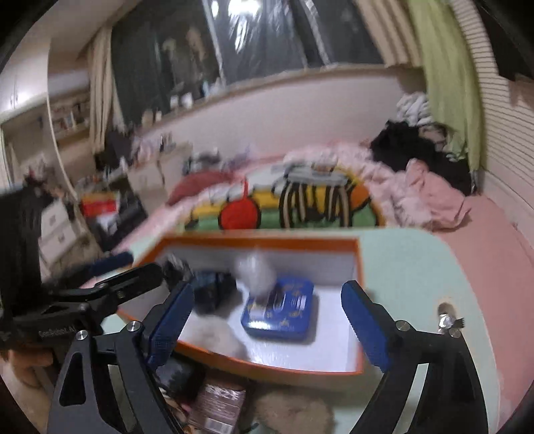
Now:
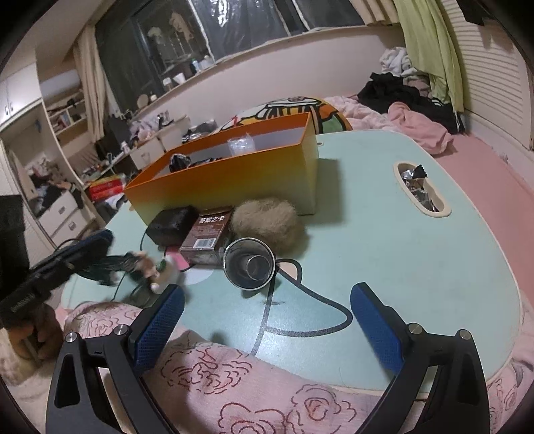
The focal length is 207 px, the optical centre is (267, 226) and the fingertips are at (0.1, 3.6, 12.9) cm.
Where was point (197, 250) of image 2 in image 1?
[209, 431]
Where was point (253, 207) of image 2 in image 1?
[281, 408]
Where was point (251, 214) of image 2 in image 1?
[279, 421]
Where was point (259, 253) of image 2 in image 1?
out of view
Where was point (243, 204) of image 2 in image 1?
[267, 394]
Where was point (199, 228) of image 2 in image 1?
[207, 401]
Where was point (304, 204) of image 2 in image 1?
[336, 391]
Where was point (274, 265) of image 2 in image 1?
out of view
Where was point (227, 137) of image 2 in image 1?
[235, 245]
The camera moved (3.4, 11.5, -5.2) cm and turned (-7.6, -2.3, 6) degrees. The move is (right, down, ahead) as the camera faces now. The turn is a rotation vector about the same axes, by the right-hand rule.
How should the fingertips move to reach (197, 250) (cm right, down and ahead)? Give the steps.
In image 1: (209, 431)
Lens distortion: too large to triangulate
Depth: about 15.7 cm
Right of the camera: about -5.6 cm
Down from the camera: about 1.9 cm
Offset = (right, down, depth) - fingertips = (-5.6, 1.9, 15.7) - (0.1, 3.6, 12.9) = (-5.7, -1.7, 2.8) cm
Would closing now pinch that exact spot? no
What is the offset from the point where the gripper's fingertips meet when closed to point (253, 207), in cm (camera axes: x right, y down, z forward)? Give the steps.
In image 1: (281, 408)
Lens distortion: too large to triangulate
Depth: about 15.6 cm
Right of the camera = (x - centre x) * depth / focal length = (253 - 267) * 15.6 / 207 = -1.1 cm
Down from the camera = (y - centre y) * depth / focal length = (207 - 226) * 15.6 / 207 = -1.4 cm
Offset = (right, down, depth) - fingertips = (-1.1, -1.4, 15.6) - (0.1, 3.6, 12.9) = (-1.2, -5.0, 2.7) cm
Would closing now pinch that exact spot? no
